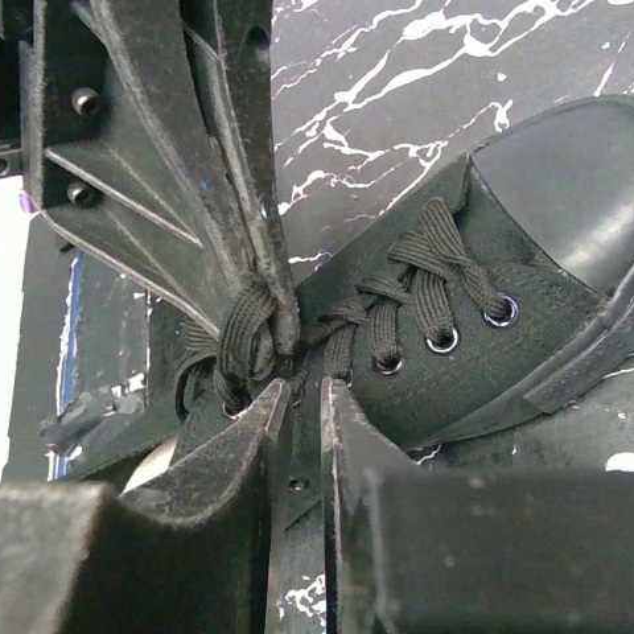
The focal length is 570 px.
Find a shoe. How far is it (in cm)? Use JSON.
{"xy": [513, 280], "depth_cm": 15.2}
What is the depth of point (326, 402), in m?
0.12
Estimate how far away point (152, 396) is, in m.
0.29
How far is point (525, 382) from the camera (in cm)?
15.8
